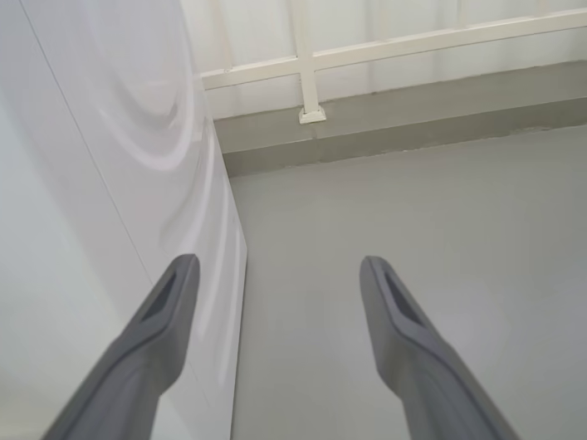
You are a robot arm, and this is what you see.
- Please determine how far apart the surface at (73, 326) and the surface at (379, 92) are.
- 117.3 cm
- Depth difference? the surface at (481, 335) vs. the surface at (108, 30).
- 27.3 cm
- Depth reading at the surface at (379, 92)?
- 128.0 cm
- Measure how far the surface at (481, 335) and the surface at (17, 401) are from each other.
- 58.4 cm
